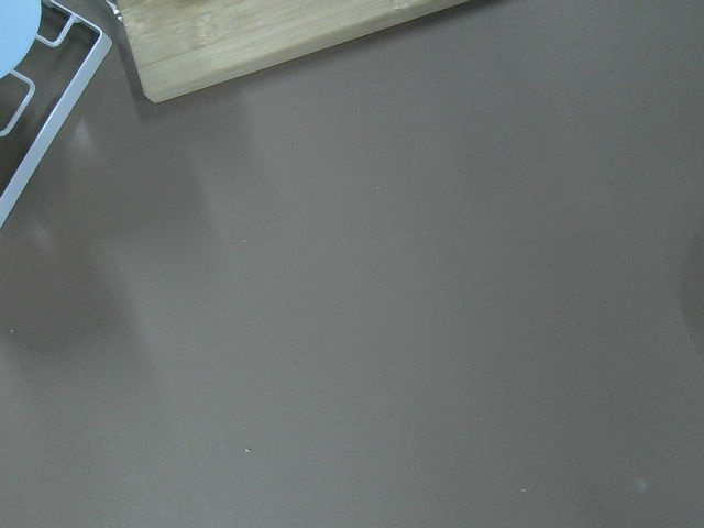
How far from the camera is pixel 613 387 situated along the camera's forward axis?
0.344m

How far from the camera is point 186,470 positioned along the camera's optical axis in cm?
35.0

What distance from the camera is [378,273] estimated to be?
35.3 cm

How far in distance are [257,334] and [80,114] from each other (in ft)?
0.669

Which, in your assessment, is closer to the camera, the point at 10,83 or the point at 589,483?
the point at 589,483

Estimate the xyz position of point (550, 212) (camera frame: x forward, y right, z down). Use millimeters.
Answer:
(352, 136, -37)

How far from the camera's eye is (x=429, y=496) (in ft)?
1.127

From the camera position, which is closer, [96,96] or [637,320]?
[637,320]

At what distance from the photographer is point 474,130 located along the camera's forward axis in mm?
357

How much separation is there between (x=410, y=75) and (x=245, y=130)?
0.123m

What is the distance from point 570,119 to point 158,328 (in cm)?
32.1

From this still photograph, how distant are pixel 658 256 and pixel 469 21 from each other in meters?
0.209

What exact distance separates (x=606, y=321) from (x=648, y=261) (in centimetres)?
5.0

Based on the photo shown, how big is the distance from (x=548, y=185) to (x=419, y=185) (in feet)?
0.290

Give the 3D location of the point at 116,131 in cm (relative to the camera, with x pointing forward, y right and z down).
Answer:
(36.6, -16.9, -9.7)

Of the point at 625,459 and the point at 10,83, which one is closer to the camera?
the point at 625,459

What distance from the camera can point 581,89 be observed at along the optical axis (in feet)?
1.167

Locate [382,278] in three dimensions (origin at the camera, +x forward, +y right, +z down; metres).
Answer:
(0.353, 0.020, 0.008)

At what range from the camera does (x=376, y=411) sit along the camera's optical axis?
1.142 ft

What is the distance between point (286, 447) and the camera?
348 millimetres

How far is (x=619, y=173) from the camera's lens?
0.352 metres
